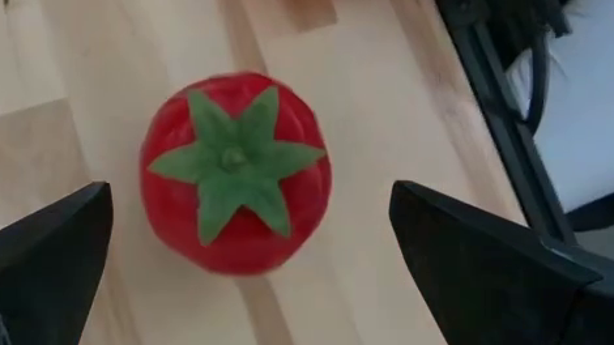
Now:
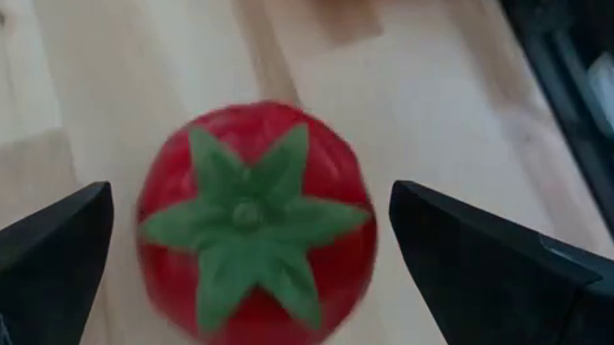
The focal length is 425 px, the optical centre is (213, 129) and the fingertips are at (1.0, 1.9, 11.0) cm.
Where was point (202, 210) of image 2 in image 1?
[198, 153]
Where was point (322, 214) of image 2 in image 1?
[289, 154]
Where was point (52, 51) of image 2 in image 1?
[55, 30]
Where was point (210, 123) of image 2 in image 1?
[203, 87]
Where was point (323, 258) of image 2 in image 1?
[291, 187]
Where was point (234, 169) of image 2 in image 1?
[222, 122]
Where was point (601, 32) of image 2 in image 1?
[509, 25]
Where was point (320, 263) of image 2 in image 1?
[289, 191]
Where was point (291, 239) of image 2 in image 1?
[267, 173]
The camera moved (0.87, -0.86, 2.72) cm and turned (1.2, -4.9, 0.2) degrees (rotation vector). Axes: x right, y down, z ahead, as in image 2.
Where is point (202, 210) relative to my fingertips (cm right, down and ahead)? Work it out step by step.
Same point in image 1: (198, 153)
Lens distortion: small
Corrected for the turn = (198, 153) rotated by (-1.2, 4.9, -0.2) degrees = (234, 162)
Parallax in y = 162 - 210 = -48 px
Pixels from centre = 162 - 129 = 33 px
Depth = (focal length * move down - pixels from centre * move ahead) / parallax = (425 * (-0.86) - 33 * 2.72) / (-48) = (-365.5 - 89.76) / (-48) = -455.26 / (-48) = 9.5 cm
Right of the camera = (x - centre x) * depth / focal length = (202 - 213) * 9.5 / 425 = -0.2 cm
Down from the camera = (y - centre y) * depth / focal length = (210 - 129) * 9.5 / 425 = 1.8 cm
Offset = (right, down, depth) - fingertips = (-0.2, 1.8, 9.5) - (1.0, 1.9, 11.0) = (-1.2, -0.1, -1.5) cm
Between the fingers? yes
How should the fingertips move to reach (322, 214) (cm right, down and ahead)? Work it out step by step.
Same point in image 1: (289, 154)
Lens distortion: small
Corrected for the turn = (289, 154) rotated by (-1.2, 4.9, -0.2) degrees = (327, 163)
Parallax in y = 163 - 214 = -51 px
Pixels from centre = 163 - 129 = 34 px
Depth = (focal length * move down - pixels from centre * move ahead) / parallax = (425 * (-0.86) - 34 * 2.72) / (-51) = (-365.5 - 92.48) / (-51) = -457.98 / (-51) = 9.0 cm
Right of the camera = (x - centre x) * depth / focal length = (322 - 213) * 9.0 / 425 = 2.3 cm
Down from the camera = (y - centre y) * depth / focal length = (214 - 129) * 9.0 / 425 = 1.8 cm
Offset = (right, down, depth) - fingertips = (2.3, 1.8, 9.0) - (1.0, 1.9, 11.0) = (1.3, -0.1, -2.0) cm
Between the fingers? yes
